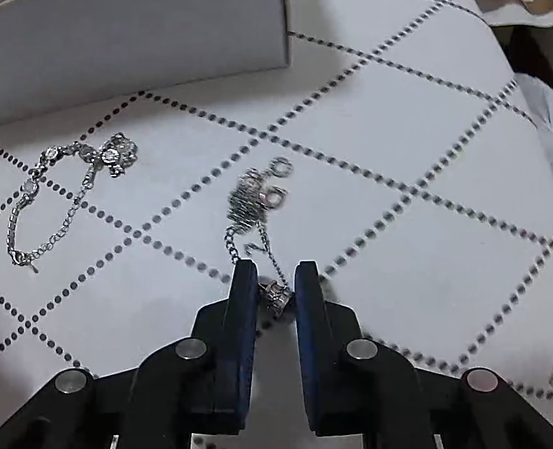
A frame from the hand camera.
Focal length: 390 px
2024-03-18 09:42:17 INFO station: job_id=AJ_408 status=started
Operator: What's the spatial distance between the surface at (266,332) and the surface at (368,226)? Report lengths in cm.
Robot: 5.2
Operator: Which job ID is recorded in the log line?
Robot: AJ_408
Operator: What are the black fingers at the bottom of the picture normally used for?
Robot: Gripping and picking up objects
Operator: How far do you reckon the point at (125,39) is from the surface at (47,134)? Report lengths in cm.
Robot: 6.7
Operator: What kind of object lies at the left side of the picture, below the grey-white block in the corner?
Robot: A silver chain bracelet
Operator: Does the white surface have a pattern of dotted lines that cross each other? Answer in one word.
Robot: Yes
